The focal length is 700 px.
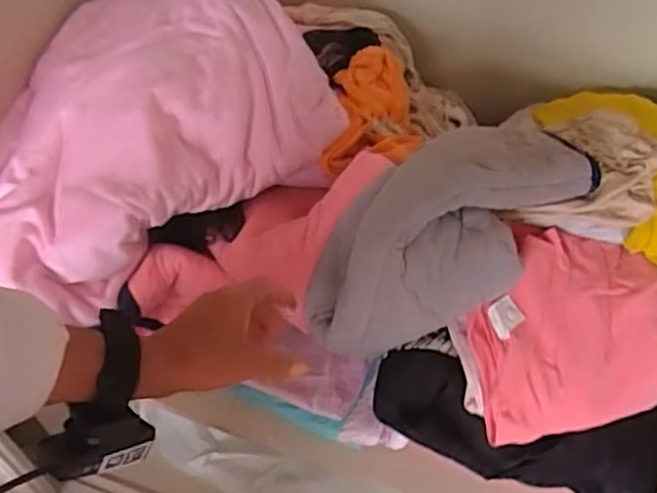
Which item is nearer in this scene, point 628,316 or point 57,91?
point 628,316

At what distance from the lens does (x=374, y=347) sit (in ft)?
2.240

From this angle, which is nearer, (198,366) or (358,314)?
(198,366)

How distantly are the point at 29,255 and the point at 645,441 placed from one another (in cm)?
62.7

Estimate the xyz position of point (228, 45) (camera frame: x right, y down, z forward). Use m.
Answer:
(-0.111, -0.223, 0.773)

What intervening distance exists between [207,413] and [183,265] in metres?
0.182

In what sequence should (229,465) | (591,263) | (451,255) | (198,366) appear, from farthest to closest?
(229,465), (591,263), (451,255), (198,366)

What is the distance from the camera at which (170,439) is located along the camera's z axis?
1227mm

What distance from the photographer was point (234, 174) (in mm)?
739

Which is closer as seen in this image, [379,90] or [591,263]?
[591,263]

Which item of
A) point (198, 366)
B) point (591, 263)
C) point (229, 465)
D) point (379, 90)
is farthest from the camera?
point (229, 465)

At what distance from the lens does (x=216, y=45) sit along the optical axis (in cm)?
77.4

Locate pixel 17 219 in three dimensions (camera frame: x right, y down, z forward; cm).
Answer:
(-29.6, -2.6, 66.4)

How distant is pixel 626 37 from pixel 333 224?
496 mm

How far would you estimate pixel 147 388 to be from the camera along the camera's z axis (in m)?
0.477

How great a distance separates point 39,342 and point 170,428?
2.799 feet

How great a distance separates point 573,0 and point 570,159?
0.981ft

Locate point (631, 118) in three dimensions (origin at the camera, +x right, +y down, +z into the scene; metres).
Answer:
(0.350, -0.147, 0.801)

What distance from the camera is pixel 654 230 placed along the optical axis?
716mm

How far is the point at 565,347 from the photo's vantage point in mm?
673

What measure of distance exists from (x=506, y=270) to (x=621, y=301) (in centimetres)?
15.1

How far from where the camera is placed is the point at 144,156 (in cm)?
70.1

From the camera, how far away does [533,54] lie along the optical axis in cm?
96.5
